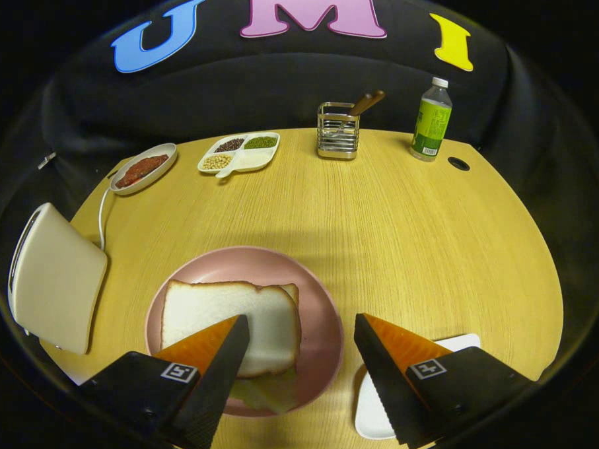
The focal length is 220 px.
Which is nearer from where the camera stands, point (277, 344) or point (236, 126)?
point (277, 344)

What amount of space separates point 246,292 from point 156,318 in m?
0.107

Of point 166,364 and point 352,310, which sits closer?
point 166,364

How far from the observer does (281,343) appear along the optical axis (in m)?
0.149

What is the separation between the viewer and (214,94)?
431mm

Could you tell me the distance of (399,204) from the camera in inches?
11.46

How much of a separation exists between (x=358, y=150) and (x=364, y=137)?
2.88 inches

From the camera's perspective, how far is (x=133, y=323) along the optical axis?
7.15 inches

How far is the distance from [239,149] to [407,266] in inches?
14.82

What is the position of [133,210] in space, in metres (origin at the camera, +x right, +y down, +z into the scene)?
(-0.320, -0.035, 0.327)

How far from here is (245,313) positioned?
6.57 inches

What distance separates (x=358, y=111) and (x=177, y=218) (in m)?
0.339

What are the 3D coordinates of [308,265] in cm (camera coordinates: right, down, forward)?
(1.0, 5.3, 23.8)

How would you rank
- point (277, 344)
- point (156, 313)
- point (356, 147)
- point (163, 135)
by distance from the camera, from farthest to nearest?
point (163, 135) > point (356, 147) > point (156, 313) > point (277, 344)

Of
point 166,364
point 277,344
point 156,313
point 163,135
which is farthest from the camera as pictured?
point 163,135

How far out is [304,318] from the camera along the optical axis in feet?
0.615

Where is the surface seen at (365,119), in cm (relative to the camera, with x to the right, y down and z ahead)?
(17.5, -32.6, 50.1)

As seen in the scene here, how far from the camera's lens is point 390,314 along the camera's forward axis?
19.0 centimetres

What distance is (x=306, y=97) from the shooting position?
45.4 cm

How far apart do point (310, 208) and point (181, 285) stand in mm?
199

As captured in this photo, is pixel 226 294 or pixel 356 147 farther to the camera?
pixel 356 147

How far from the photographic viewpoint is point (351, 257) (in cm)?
24.1

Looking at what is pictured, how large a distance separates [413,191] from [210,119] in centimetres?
53.9
